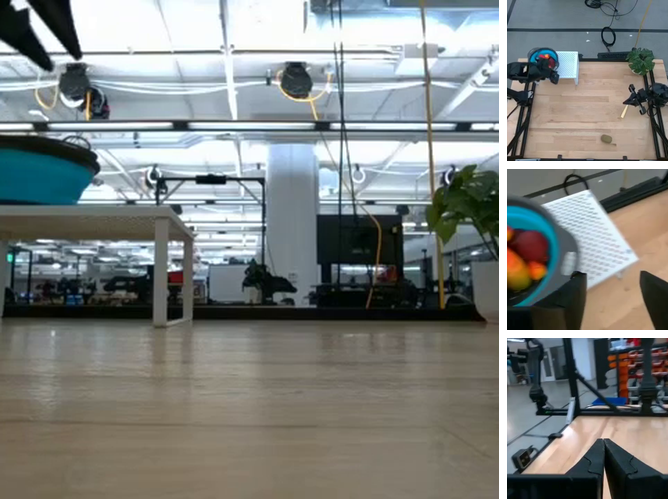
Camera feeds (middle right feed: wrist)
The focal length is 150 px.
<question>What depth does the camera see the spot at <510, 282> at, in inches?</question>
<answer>~8.5 in</answer>
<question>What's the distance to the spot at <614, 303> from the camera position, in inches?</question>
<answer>~14.7 in</answer>
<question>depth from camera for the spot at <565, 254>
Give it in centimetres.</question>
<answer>~19.7 cm</answer>
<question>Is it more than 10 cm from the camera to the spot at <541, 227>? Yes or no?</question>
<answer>yes</answer>
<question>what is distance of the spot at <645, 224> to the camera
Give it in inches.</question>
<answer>~19.2 in</answer>
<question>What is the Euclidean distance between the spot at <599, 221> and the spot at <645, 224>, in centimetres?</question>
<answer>~24.4 cm</answer>
